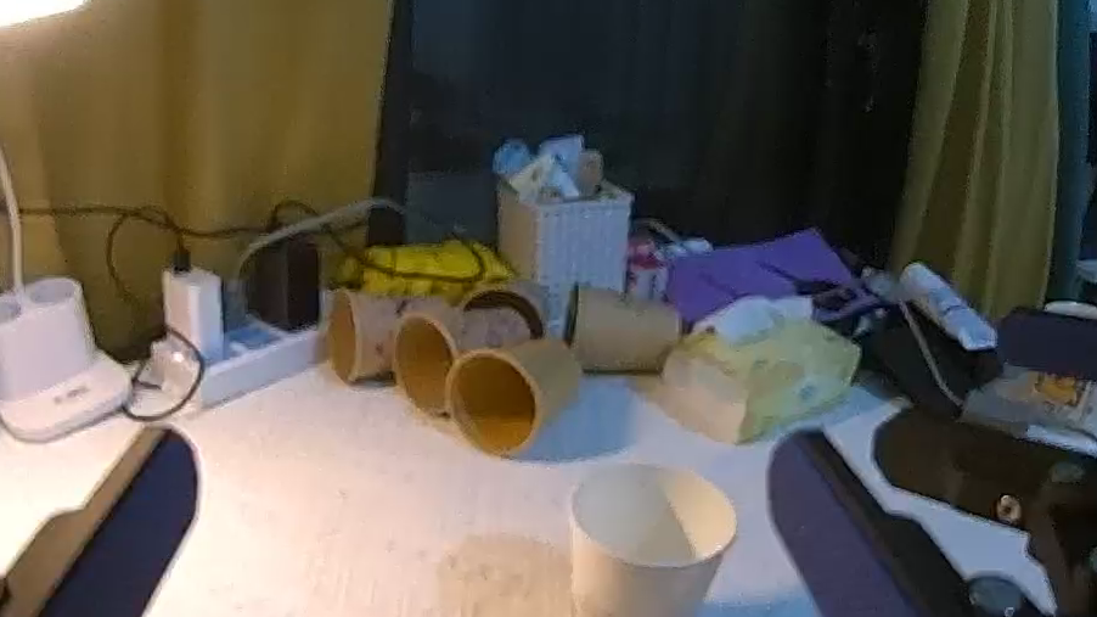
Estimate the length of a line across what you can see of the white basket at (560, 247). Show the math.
Real span ≈ 11.3 cm
Edge pixels: (504, 256), (626, 256)
Apparent span = 626 − 504 = 122 px
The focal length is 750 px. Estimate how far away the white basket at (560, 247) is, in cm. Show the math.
Distance = focal length × real span ÷ apparent span = 750 × 11.3 ÷ 122 = 69.5 cm
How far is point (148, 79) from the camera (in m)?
0.520
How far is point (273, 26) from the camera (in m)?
0.543
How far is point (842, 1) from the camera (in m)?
1.076
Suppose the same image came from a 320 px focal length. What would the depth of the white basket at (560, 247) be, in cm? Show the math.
Distance = focal length × real span ÷ apparent span = 320 × 11.3 ÷ 122 = 29.6 cm
